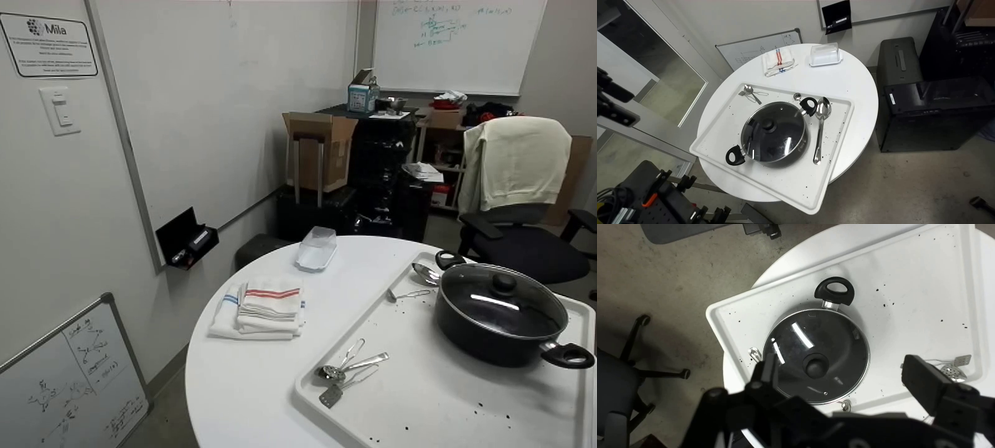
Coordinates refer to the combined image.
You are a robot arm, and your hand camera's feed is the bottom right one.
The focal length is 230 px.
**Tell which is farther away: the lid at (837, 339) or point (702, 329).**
Point (702, 329), it's more distant.

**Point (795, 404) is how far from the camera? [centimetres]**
Looks like 9.4 cm.

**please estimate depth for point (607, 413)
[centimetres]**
Roughly 118.5 cm from the viewpoint.

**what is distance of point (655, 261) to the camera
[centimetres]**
That's 135.1 cm.

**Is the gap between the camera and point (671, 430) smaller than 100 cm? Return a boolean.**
false

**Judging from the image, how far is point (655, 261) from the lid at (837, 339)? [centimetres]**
approx 130.2 cm

